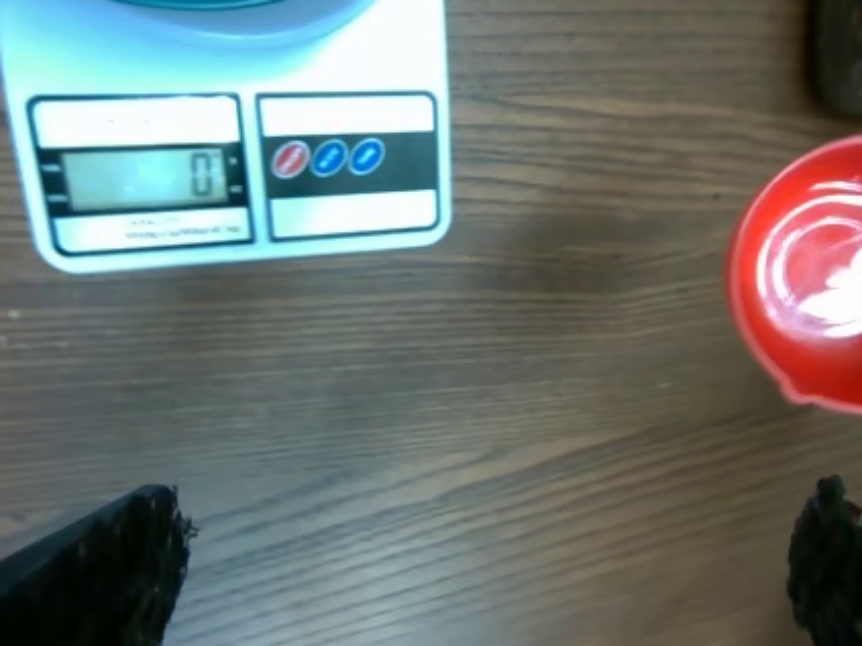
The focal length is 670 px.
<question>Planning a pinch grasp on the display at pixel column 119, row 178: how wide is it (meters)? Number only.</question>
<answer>0.020</answer>
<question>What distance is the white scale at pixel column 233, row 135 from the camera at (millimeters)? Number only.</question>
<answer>242</answer>
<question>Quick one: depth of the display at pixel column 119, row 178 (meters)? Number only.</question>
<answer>0.234</answer>
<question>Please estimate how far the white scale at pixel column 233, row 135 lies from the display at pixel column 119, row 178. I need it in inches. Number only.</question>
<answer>1.7</answer>
